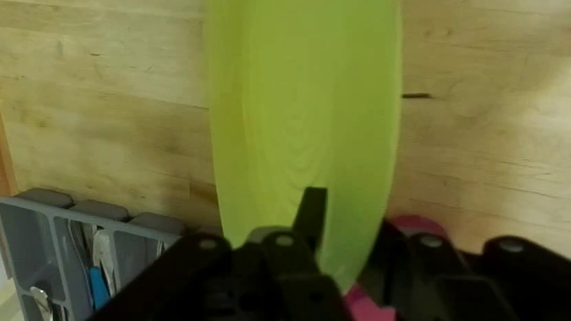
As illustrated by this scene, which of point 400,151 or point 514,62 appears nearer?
point 514,62

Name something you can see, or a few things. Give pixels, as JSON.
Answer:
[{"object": "plate", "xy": [296, 75]}]

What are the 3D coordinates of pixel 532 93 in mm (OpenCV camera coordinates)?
(152, -42, 332)

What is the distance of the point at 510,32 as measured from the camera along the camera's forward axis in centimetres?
32.0

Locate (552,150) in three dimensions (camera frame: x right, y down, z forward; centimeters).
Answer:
(17.1, -0.6, 34.5)

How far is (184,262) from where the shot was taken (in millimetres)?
113

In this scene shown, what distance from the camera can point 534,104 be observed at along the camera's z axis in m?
0.334

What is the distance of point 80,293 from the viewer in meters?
0.502

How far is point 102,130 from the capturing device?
1.448 feet

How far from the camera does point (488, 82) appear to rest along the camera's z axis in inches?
13.23

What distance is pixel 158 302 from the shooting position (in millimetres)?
99

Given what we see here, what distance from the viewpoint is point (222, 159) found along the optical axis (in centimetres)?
27.6

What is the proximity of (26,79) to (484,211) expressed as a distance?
1.303 ft

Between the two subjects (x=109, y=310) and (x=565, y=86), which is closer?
(x=109, y=310)

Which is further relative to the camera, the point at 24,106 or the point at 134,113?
the point at 24,106

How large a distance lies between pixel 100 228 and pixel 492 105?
34.1 cm

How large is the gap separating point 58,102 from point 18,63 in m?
0.049

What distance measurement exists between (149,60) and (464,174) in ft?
0.824
